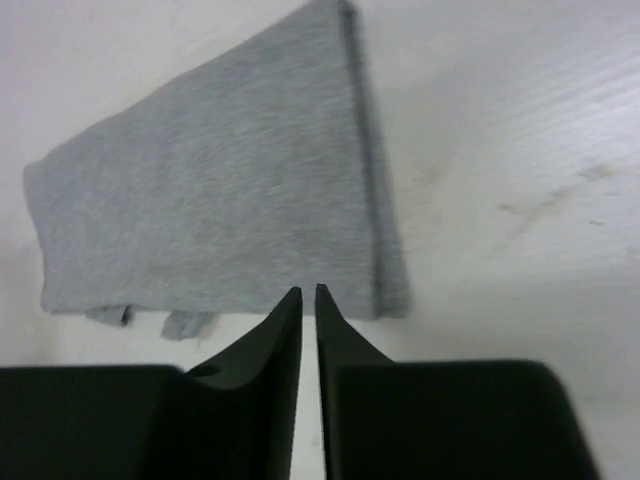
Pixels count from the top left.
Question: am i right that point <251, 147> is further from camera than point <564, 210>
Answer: yes

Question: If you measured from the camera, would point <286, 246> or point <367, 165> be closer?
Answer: Point <367, 165> is closer to the camera.

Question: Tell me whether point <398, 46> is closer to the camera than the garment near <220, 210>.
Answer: yes

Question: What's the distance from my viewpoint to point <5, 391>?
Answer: Looks like 0.033 meters.

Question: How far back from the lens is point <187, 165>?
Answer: Estimated at 0.302 meters.

